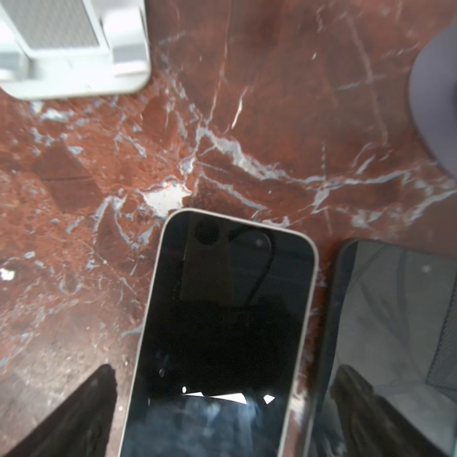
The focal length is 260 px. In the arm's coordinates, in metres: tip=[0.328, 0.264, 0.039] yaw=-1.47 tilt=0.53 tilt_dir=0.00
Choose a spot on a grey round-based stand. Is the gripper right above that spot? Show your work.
Grey round-based stand: at (439, 131)
Going straight down, the gripper lands at: (221, 353)
Offset right in the image ≈ 0.113 m
Offset up in the image ≈ 0.101 m
Image right, in the arm's axes = (cos(yaw), sin(yaw)) = (cos(-1.47), sin(-1.47)) = (0.101, -0.995)
Image up, in the arm's axes = (-sin(yaw), cos(yaw)) = (0.995, 0.101)
Move = offset right · image right + offset up · image up = 0.113 · (0.101, -0.995) + 0.101 · (0.995, 0.101) = (0.112, -0.102) m
Target = tip + move = (0.328, 0.264) + (0.112, -0.102) = (0.440, 0.162) m
Length of the move = √(0.112² + (-0.102)²) = 0.151 m
Lined up (within 0.02 m)? 0.151 ≥ 0.02, so no
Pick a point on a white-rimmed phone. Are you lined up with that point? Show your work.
White-rimmed phone: at (221, 335)
Going straight down, the gripper lands at: (221, 353)
Offset right in the image ≈ 0.000 m
Offset up in the image ≈ 0.008 m
Image right, in the arm's axes = (cos(yaw), sin(yaw)) = (cos(-1.47), sin(-1.47)) = (0.101, -0.995)
Image up, in the arm's axes = (-sin(yaw), cos(yaw)) = (0.995, 0.101)
Move = offset right · image right + offset up · image up = 0.000 · (0.101, -0.995) + 0.008 · (0.995, 0.101) = (0.008, 0.001) m
Target = tip + move = (0.328, 0.264) + (0.008, 0.001) = (0.336, 0.265) m
Length of the move = √(0.008² + 0.001²) = 0.008 m
Lined up (within 0.02 m)? 0.008 < 0.02, so yes
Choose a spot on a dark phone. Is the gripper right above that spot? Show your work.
Dark phone: at (396, 347)
Going straight down, the gripper lands at: (221, 353)
Offset right in the image ≈ 0.082 m
Offset up in the image ≈ 0.001 m
Image right, in the arm's axes = (cos(yaw), sin(yaw)) = (cos(-1.47), sin(-1.47)) = (0.101, -0.995)
Image up, in the arm's axes = (-sin(yaw), cos(yaw)) = (0.995, 0.101)
Move = offset right · image right + offset up · image up = 0.082 · (0.101, -0.995) + 0.001 · (0.995, 0.101) = (0.009, -0.081) m
Target = tip + move = (0.328, 0.264) + (0.009, -0.081) = (0.337, 0.183) m
Length of the move = √(0.009² + (-0.081)²) = 0.081 m
Lined up (within 0.02 m)? 0.081 ≥ 0.02, so no
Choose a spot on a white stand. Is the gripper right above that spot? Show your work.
White stand: at (63, 51)
Going straight down, the gripper lands at: (221, 353)
Offset right in the image ≈ -0.068 m
Offset up in the image ≈ 0.121 m
Image right, in the arm's axes = (cos(yaw), sin(yaw)) = (cos(-1.47), sin(-1.47)) = (0.101, -0.995)
Image up, in the arm's axes = (-sin(yaw), cos(yaw)) = (0.995, 0.101)
Move = offset right · image right + offset up · image up = -0.068 · (0.101, -0.995) + 0.121 · (0.995, 0.101) = (0.114, 0.080) m
Target = tip + move = (0.328, 0.264) + (0.114, 0.080) = (0.442, 0.344) m
Length of the move = √(0.114² + 0.080²) = 0.139 m
Lined up (within 0.02 m)? 0.139 ≥ 0.02, so no
